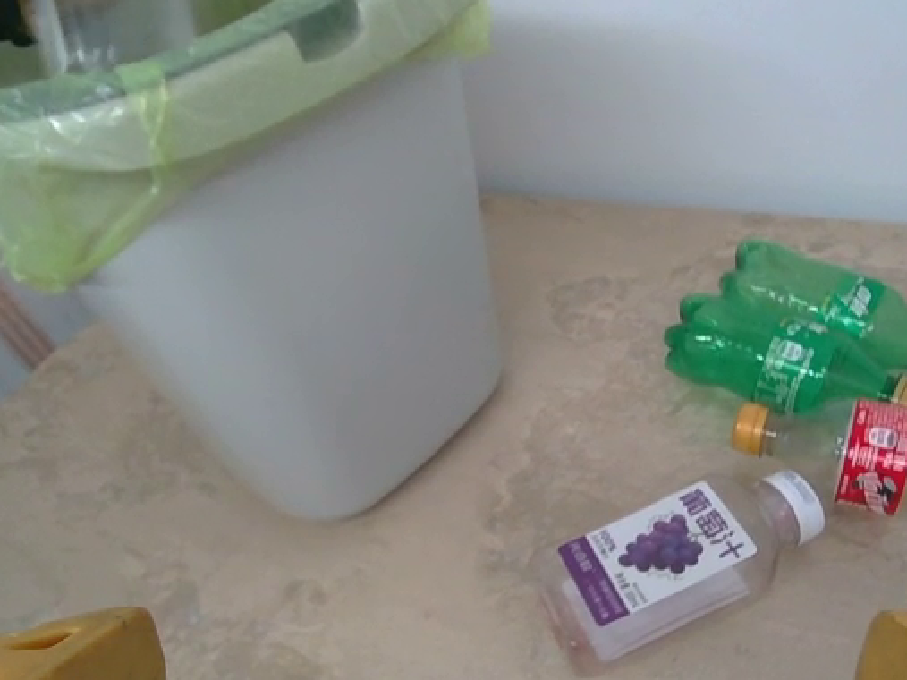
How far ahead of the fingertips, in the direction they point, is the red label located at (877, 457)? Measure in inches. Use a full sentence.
For the fingertips to be even with the red label located at (877, 457), the arm must advance 9.8 inches.

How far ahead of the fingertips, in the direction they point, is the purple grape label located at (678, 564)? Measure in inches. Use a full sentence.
For the fingertips to be even with the purple grape label located at (678, 564), the arm must advance 8.5 inches.

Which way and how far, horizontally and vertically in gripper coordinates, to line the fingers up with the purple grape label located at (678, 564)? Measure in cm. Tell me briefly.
Move 8.7 centimetres right and 17.2 centimetres down.

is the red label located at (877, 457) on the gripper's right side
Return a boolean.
true

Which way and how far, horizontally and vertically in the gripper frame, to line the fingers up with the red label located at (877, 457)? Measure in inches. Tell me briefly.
Move the gripper 7.6 inches right and 5.0 inches down.

